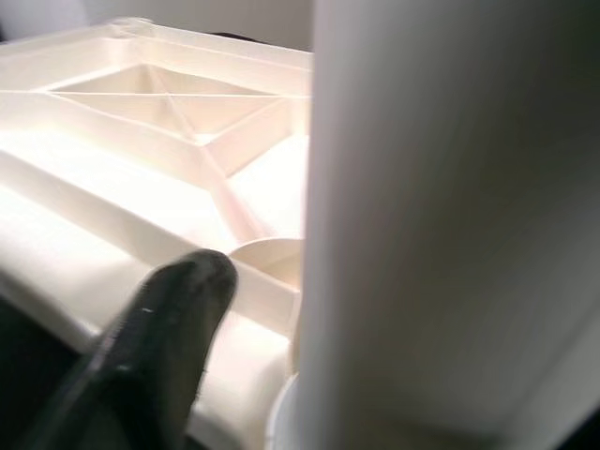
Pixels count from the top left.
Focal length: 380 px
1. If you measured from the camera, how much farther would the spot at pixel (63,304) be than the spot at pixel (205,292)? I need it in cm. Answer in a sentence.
Depth-wise, the spot at pixel (63,304) exceeds the spot at pixel (205,292) by 6.2 cm.
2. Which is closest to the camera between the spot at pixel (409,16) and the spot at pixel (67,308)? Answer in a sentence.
Measured from the camera, the closer of the spot at pixel (409,16) and the spot at pixel (67,308) is the spot at pixel (409,16).
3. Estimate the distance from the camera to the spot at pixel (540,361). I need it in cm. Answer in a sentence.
The range from the camera to the spot at pixel (540,361) is 6.1 cm.
